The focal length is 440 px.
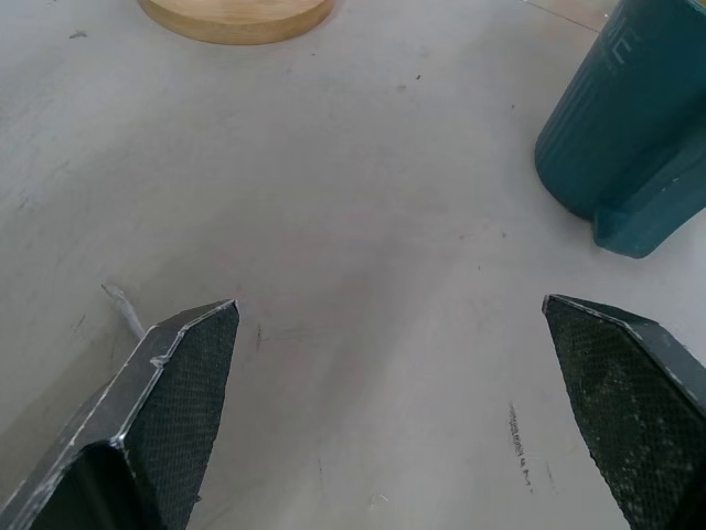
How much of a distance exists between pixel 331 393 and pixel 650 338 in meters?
0.090

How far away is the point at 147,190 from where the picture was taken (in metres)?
0.167

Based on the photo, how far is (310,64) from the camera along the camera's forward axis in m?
0.222

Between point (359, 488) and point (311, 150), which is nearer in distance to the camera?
point (359, 488)

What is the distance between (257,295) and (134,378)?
0.086 metres

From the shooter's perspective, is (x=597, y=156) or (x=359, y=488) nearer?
(x=359, y=488)

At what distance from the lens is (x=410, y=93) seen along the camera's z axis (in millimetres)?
221

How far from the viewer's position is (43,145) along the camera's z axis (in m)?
0.172

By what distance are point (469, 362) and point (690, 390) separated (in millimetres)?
90

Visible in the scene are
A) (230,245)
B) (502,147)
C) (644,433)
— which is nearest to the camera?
(644,433)

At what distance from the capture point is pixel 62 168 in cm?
16.7

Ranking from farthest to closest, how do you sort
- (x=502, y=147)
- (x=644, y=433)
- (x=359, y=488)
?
(x=502, y=147) > (x=359, y=488) > (x=644, y=433)

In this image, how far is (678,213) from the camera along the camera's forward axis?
165 mm

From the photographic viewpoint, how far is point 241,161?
0.180m

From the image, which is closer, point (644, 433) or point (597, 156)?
point (644, 433)

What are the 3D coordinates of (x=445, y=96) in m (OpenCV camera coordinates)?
(0.051, -0.087, 0.223)

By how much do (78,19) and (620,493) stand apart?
0.911ft

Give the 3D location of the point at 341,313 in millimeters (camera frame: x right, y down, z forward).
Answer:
(-2, 17, 151)

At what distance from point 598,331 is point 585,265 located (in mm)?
111

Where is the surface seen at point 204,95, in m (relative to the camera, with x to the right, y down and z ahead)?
(-0.066, -0.078, 0.201)

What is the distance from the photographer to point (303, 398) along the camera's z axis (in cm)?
13.4

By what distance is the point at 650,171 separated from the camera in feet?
0.527

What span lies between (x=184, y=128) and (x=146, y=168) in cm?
2.6
